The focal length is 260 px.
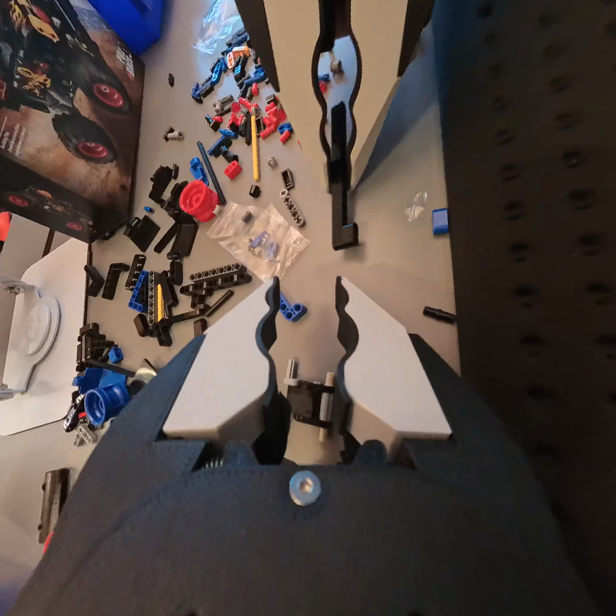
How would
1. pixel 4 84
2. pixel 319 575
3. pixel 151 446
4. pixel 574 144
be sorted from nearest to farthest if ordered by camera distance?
1. pixel 319 575
2. pixel 151 446
3. pixel 574 144
4. pixel 4 84

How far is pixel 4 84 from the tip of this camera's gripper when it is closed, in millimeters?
310

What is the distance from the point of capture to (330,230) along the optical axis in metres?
0.19

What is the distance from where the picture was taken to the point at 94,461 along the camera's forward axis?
2.24 inches

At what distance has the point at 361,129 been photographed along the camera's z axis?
0.15m

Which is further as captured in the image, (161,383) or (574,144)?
(574,144)

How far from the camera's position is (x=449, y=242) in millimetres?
152

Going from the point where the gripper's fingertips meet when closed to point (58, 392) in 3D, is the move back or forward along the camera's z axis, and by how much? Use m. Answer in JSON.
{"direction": "forward", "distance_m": 0.126}

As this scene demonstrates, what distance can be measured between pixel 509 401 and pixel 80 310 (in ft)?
1.29

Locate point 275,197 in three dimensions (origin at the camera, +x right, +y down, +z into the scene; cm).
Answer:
(-2.7, -9.2, 21.5)

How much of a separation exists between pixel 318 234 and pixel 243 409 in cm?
14.9

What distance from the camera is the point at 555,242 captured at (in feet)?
0.38

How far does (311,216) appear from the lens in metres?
0.20

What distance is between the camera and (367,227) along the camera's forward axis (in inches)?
6.90

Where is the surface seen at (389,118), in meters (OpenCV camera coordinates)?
(0.059, -0.137, 0.186)

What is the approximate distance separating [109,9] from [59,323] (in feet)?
1.30

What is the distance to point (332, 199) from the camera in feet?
0.58

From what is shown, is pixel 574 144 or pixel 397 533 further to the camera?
pixel 574 144

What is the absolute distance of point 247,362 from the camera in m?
0.08

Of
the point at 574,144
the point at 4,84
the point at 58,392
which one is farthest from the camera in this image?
the point at 58,392

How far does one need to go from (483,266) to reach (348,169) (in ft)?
0.33

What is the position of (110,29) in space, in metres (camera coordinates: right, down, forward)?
(-0.247, -0.349, 0.324)

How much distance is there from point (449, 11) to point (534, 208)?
15.0 centimetres

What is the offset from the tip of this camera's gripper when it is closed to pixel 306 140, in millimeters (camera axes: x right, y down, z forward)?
(-1, -85, 3)

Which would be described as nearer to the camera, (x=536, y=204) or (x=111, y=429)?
(x=111, y=429)

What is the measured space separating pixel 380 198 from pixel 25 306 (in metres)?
0.47

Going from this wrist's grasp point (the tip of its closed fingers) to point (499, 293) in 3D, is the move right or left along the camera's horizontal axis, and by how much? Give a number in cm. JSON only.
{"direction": "right", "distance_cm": 8.9}
